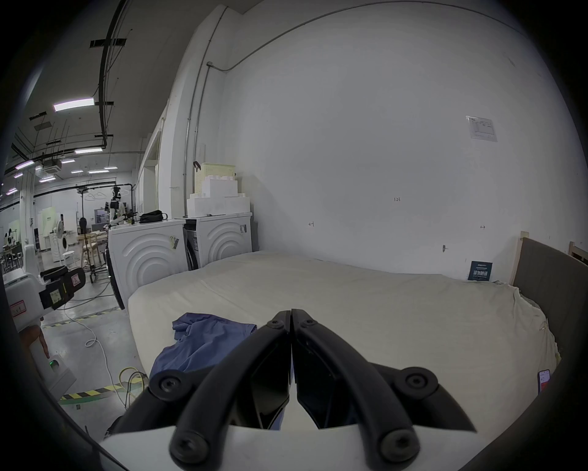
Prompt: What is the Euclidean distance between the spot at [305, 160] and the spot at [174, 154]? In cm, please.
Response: Close to 158.1 cm.

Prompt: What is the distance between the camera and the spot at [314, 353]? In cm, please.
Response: Roughly 6.8 cm from the viewpoint.

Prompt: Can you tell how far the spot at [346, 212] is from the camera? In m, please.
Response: The camera is 1.190 m from the spot at [346, 212].

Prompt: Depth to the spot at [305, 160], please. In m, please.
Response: Roughly 1.320 m from the viewpoint.

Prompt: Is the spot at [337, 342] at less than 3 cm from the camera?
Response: No

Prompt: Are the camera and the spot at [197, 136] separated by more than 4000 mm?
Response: No

